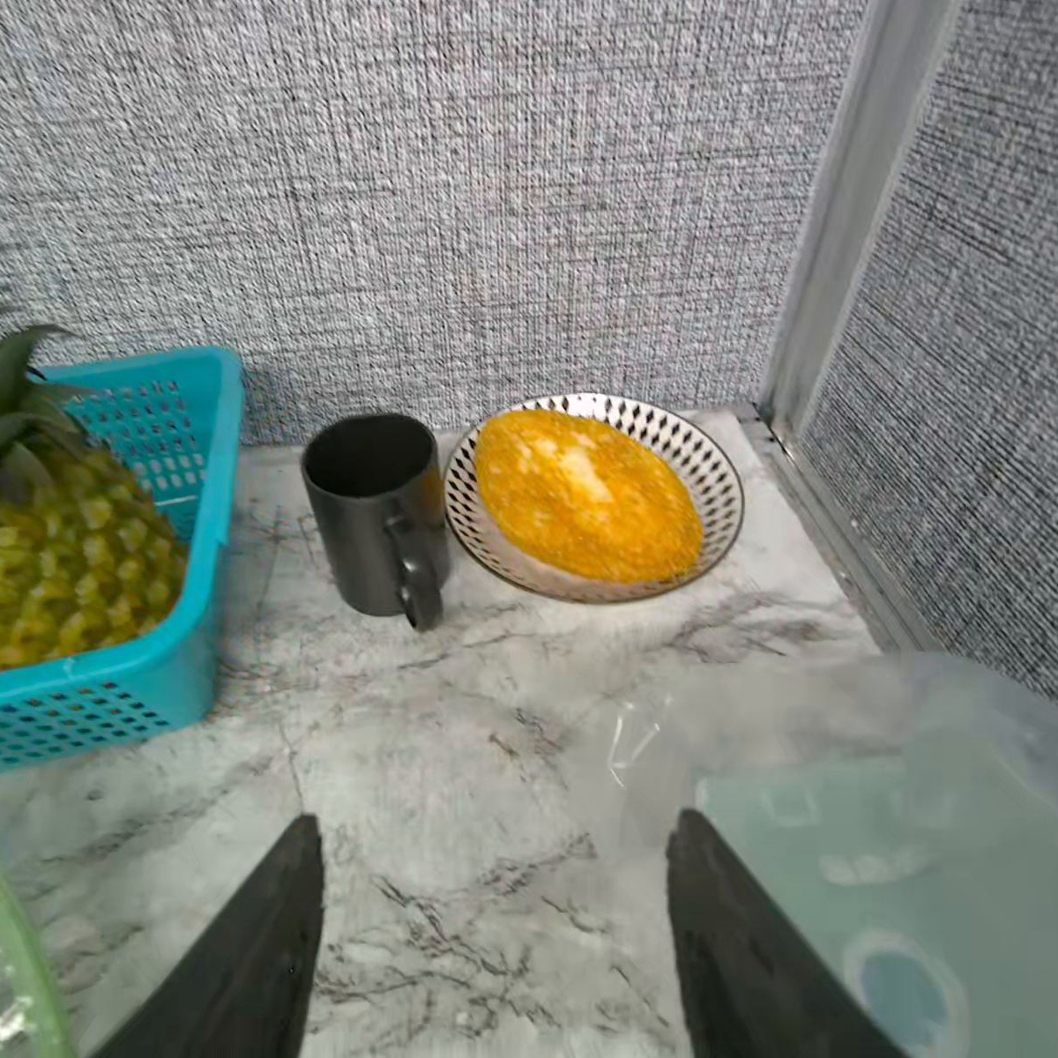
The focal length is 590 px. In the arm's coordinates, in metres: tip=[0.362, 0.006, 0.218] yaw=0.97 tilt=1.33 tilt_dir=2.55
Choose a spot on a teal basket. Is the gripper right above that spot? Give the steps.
Teal basket: at (163, 406)
Where the gripper would land: below the picture
Offset right in the picture ≈ -0.256 m
Offset up in the picture ≈ 0.338 m
Picture right, in the arm's axes = (cos(yaw), sin(yaw)) = (cos(0.97), sin(0.97)) = (0.565, 0.825)
Picture up, in the arm's axes = (-sin(yaw), cos(yaw)) = (-0.825, 0.565)
Move = offset right × picture right + offset up × picture up = -0.256 × (0.565, 0.825) + 0.338 × (-0.825, 0.565) = (-0.423, -0.020) m
New position = tip + move = (0.362, 0.006) + (-0.423, -0.020) = (-0.061, -0.014) m
Distance to move = √((-0.423)² + (-0.020)²) = 0.423 m
Lined up (within 0.02 m)? 0.423 ≥ 0.02, so no
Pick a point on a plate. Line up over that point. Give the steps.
Plate: at (663, 431)
Where the gripper would land: below the picture
Offset right in the picture ≈ 0.121 m
Offset up in the picture ≈ 0.365 m
Picture right, in the arm's axes = (cos(yaw), sin(yaw)) = (cos(0.97), sin(0.97)) = (0.565, 0.825)
Picture up, in the arm's axes = (-sin(yaw), cos(yaw)) = (-0.825, 0.565)
Move = offset right × picture right + offset up × picture up = 0.121 × (0.565, 0.825) + 0.365 × (-0.825, 0.565) = (-0.233, 0.306) m
New position = tip + move = (0.362, 0.006) + (-0.233, 0.306) = (0.129, 0.312) m
Distance to move = √((-0.233)² + 0.306²) = 0.385 m
Lined up before the move (within 0.02 m)? 0.385 ≥ 0.02, so no
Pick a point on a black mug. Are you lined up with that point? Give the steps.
Black mug: at (369, 460)
Where the gripper would land: below the picture
Offset right in the picture ≈ -0.094 m
Offset up in the picture ≈ 0.281 m
Picture right, in the arm's axes = (cos(yaw), sin(yaw)) = (cos(0.97), sin(0.97)) = (0.565, 0.825)
Picture up, in the arm's axes = (-sin(yaw), cos(yaw)) = (-0.825, 0.565)
Move = offset right × picture right + offset up × picture up = -0.094 × (0.565, 0.825) + 0.281 × (-0.825, 0.565) = (-0.285, 0.081) m
New position = tip + move = (0.362, 0.006) + (-0.285, 0.081) = (0.077, 0.087) m
Distance to move = √((-0.285)² + 0.081²) = 0.296 m
Lined up (within 0.02 m)? 0.296 ≥ 0.02, so no
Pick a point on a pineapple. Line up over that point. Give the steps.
Pineapple: at (40, 545)
Where the gripper would land: below the picture
Offset right in the picture ≈ -0.205 m
Offset up in the picture ≈ 0.147 m
Picture right, in the arm's axes = (cos(yaw), sin(yaw)) = (cos(0.97), sin(0.97)) = (0.565, 0.825)
Picture up, in the arm's axes = (-sin(yaw), cos(yaw)) = (-0.825, 0.565)
Move = offset right × picture right + offset up × picture up = -0.205 × (0.565, 0.825) + 0.147 × (-0.825, 0.565) = (-0.237, -0.086) m
New position = tip + move = (0.362, 0.006) + (-0.237, -0.086) = (0.125, -0.080) m
Distance to move = √((-0.237)² + (-0.086)²) = 0.252 m
Lined up before the move (within 0.02 m)? 0.252 ≥ 0.02, so no
